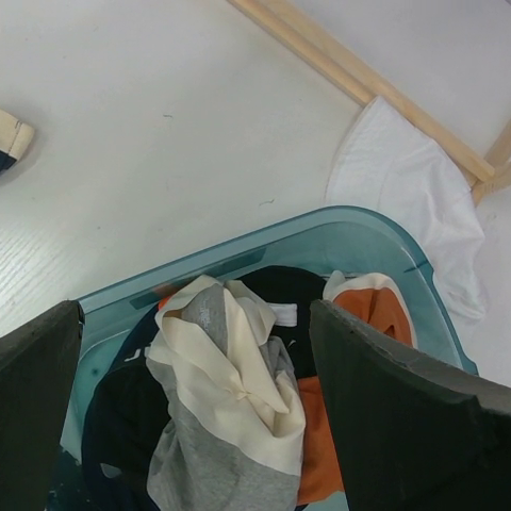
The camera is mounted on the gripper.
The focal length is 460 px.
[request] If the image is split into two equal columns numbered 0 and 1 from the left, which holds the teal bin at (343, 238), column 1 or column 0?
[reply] column 1
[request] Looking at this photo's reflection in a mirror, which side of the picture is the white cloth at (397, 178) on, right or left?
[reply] left
